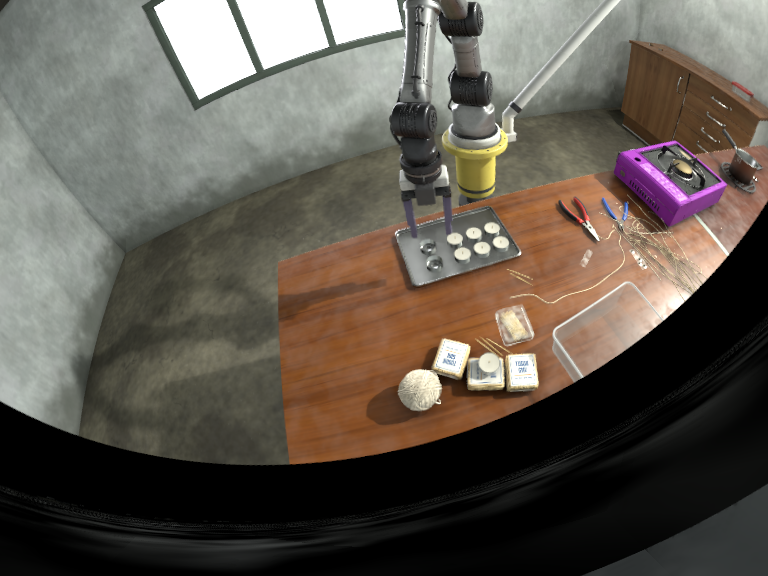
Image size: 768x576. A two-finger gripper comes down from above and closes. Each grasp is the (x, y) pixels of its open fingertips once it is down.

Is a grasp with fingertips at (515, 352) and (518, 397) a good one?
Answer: Yes

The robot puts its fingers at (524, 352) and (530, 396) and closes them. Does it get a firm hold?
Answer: Yes

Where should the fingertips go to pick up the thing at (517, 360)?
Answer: [[513, 352], [527, 396]]

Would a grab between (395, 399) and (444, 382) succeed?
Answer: Yes

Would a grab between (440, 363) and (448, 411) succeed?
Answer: No

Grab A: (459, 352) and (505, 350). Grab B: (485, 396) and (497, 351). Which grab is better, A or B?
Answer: B

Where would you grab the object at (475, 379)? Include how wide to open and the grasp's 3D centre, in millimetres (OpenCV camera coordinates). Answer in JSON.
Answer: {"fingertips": [[462, 373], [508, 372]], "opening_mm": 85, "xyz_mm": [182, 152, 559]}

